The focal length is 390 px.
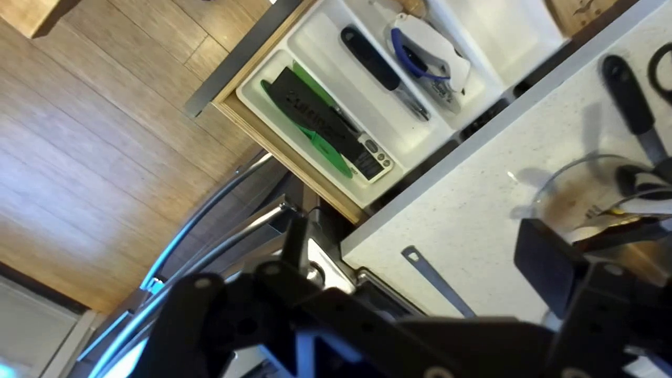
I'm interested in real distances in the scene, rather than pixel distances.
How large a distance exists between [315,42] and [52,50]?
1176 millimetres

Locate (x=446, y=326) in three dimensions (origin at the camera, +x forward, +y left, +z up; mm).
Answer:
(94, -26, -33)

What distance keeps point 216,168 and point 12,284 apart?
47.65 inches

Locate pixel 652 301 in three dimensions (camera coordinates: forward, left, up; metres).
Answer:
(0.111, -0.090, -0.032)

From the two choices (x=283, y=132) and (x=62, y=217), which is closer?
(x=283, y=132)

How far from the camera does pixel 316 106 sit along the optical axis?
0.577 meters

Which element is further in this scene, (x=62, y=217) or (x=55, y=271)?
(x=55, y=271)

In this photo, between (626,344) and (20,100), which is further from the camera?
(20,100)

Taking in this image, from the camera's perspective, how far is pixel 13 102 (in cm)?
133.2

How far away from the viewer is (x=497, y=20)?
533 millimetres

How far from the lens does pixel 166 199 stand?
1545 mm

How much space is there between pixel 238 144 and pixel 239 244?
2.566ft

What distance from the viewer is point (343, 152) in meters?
0.612

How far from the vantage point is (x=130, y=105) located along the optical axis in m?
1.351

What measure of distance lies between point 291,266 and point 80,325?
2.285 meters

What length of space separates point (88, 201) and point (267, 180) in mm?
772

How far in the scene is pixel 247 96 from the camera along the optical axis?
540 millimetres

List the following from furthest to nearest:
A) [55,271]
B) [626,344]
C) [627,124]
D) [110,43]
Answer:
[55,271]
[110,43]
[627,124]
[626,344]

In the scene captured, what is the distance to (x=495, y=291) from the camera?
596 millimetres

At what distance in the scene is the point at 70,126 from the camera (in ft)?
4.538

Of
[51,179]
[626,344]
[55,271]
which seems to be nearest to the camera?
[626,344]

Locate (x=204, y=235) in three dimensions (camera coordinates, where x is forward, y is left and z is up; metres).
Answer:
(1.503, 0.525, -0.178)

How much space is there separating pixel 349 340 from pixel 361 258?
1.557 ft
